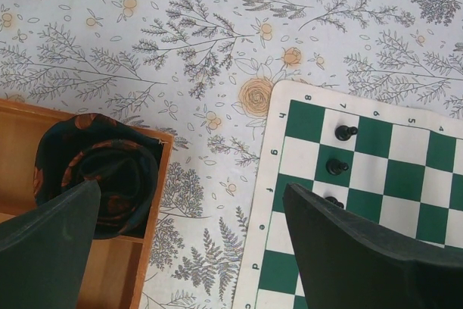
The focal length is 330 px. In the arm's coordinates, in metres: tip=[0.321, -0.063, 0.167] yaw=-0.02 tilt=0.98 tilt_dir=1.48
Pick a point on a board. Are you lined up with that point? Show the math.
Board: at (426, 176)
Spot straight below the gripper: (178, 185)
Gap right in the picture ~ 0.253 m
Gap up in the picture ~ 0.008 m
Picture right, in the arm's axes = (cos(yaw), sin(yaw)) = (cos(-0.02), sin(-0.02)) = (1.000, -0.020)
Picture up, in the arm's axes = (-sin(yaw), cos(yaw)) = (0.020, 1.000)
Move = gap right * picture right + gap up * picture up = 0.253 * (1.000, -0.020) + 0.008 * (0.020, 1.000) = (0.253, 0.003) m
Goal = tip + move = (0.321, -0.063) + (0.253, 0.003) = (0.574, -0.060) m
Length of the move = sqrt(0.253**2 + 0.003**2) = 0.253 m
Lined up (within 0.02 m)? 0.253 >= 0.02, so no
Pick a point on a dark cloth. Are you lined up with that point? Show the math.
Dark cloth: at (92, 148)
Spot straight below the gripper: (178, 185)
Gap right in the picture ~ -0.067 m
Gap up in the picture ~ 0.028 m
Picture right, in the arm's axes = (cos(yaw), sin(yaw)) = (cos(-0.02), sin(-0.02)) = (1.000, -0.020)
Picture up, in the arm's axes = (-sin(yaw), cos(yaw)) = (0.020, 1.000)
Move = gap right * picture right + gap up * picture up = -0.067 * (1.000, -0.020) + 0.028 * (0.020, 1.000) = (-0.066, 0.029) m
Goal = tip + move = (0.321, -0.063) + (-0.066, 0.029) = (0.255, -0.034) m
Length of the move = sqrt((-0.066)**2 + 0.029**2) = 0.072 m
Lined up (within 0.02 m)? 0.072 >= 0.02, so no
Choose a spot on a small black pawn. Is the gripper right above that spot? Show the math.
Small black pawn: at (335, 166)
Spot straight below the gripper: (178, 185)
Gap right in the picture ~ 0.153 m
Gap up in the picture ~ 0.017 m
Picture right, in the arm's axes = (cos(yaw), sin(yaw)) = (cos(-0.02), sin(-0.02)) = (1.000, -0.020)
Picture up, in the arm's axes = (-sin(yaw), cos(yaw)) = (0.020, 1.000)
Move = gap right * picture right + gap up * picture up = 0.153 * (1.000, -0.020) + 0.017 * (0.020, 1.000) = (0.153, 0.014) m
Goal = tip + move = (0.321, -0.063) + (0.153, 0.014) = (0.474, -0.049) m
Length of the move = sqrt(0.153**2 + 0.014**2) = 0.154 m
Lined up (within 0.02 m)? 0.154 >= 0.02, so no
